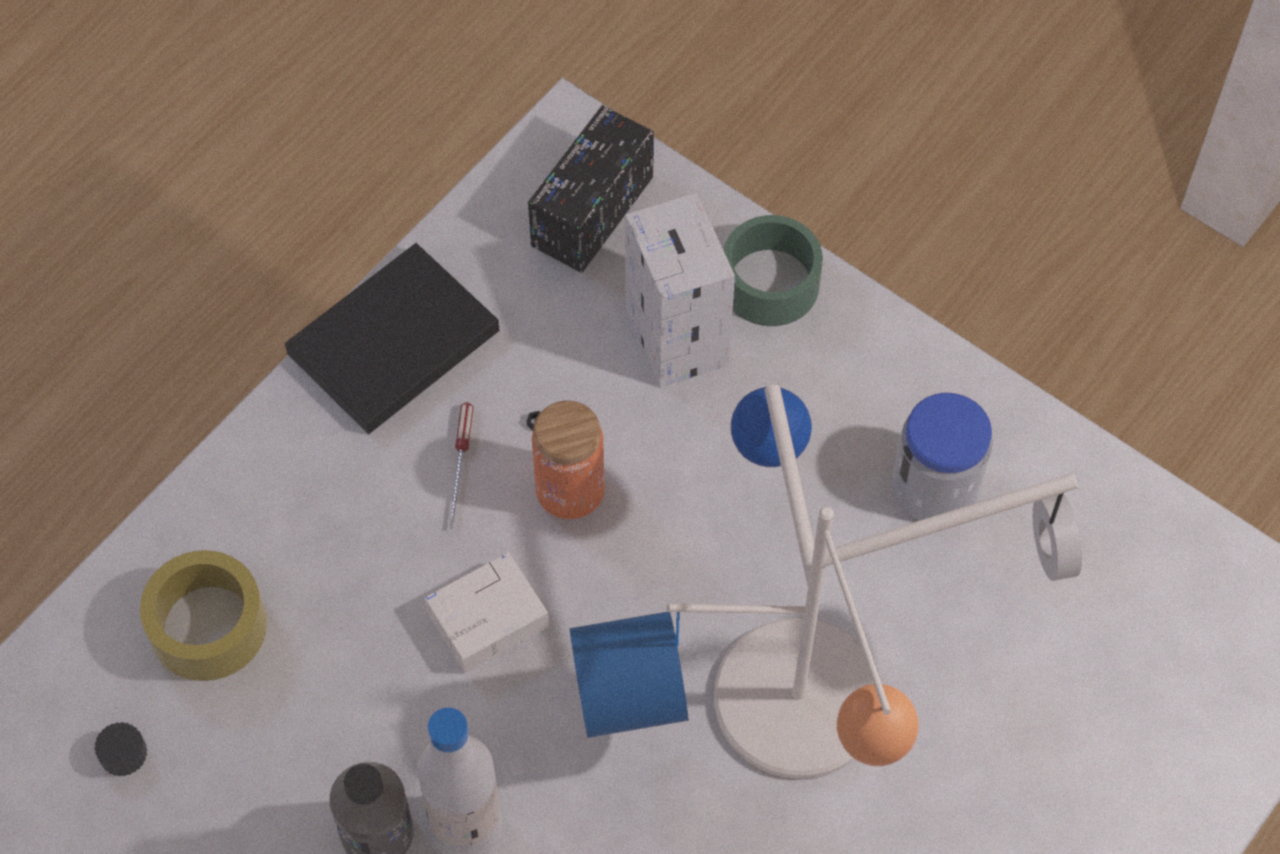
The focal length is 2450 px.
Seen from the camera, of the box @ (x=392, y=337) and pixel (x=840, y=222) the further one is pixel (x=840, y=222).
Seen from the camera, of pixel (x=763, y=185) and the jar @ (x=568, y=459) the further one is pixel (x=763, y=185).
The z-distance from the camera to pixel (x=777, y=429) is 1.95 metres.
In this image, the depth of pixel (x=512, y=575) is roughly 2.13 metres.
